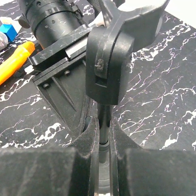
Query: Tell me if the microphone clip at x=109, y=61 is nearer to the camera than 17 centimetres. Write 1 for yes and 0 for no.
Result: 1
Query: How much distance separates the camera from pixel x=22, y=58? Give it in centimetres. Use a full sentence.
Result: The distance between the lens and pixel x=22, y=58 is 42.2 centimetres.
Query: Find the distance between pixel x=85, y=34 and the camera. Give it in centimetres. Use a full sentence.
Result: Pixel x=85, y=34 has a depth from the camera of 16.4 centimetres.
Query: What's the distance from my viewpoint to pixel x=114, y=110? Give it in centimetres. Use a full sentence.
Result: The distance between the lens and pixel x=114, y=110 is 36.9 centimetres.
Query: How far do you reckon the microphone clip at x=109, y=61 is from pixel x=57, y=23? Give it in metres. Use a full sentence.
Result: The distance separating the microphone clip at x=109, y=61 and pixel x=57, y=23 is roughly 0.130 metres.
